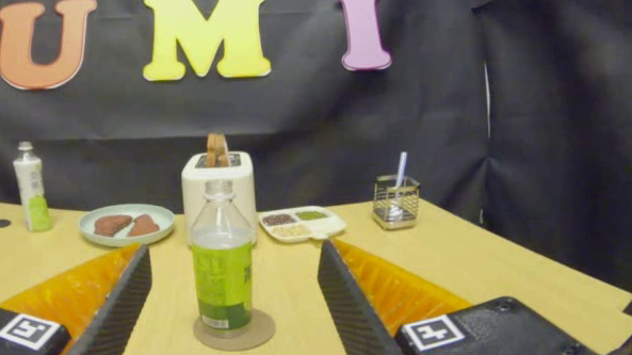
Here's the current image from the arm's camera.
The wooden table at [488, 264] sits 50 cm from the camera.
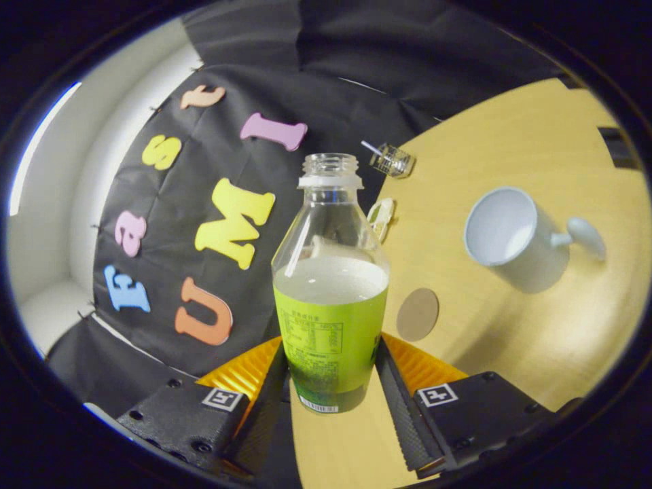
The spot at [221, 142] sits 79 cm from the camera.
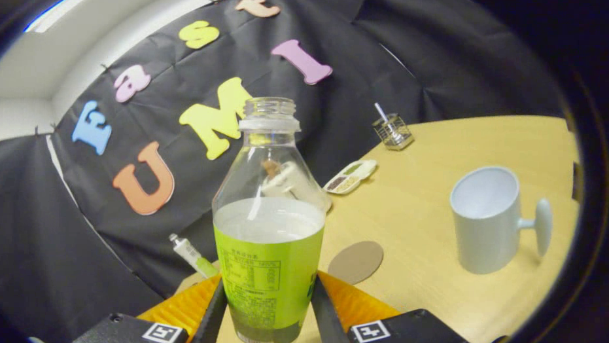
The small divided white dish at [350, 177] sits 65 cm from the camera.
